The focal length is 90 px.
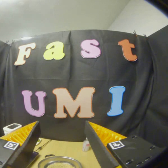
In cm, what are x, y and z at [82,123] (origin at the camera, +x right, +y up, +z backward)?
(0.1, -41.5, -75.4)

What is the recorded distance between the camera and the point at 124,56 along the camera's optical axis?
0.803 meters

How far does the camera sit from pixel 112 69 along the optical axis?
794 millimetres

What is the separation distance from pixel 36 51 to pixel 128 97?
3.537 ft

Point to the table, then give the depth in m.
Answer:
(63, 147), 0.628 m

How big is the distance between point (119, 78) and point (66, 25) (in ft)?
7.536

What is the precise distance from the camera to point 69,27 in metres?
2.084

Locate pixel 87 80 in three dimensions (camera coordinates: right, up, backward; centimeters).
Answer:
(3.3, 3.0, -78.6)

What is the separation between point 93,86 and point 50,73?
41.3 cm

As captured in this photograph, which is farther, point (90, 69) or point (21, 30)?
point (21, 30)

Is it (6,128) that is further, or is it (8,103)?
(8,103)

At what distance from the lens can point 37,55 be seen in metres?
0.809

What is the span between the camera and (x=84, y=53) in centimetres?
82.0

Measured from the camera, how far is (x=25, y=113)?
740 mm

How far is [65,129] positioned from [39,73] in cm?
67.3

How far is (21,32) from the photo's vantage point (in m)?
1.747

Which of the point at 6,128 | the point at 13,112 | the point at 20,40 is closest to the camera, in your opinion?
the point at 6,128

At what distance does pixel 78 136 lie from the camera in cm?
75.0
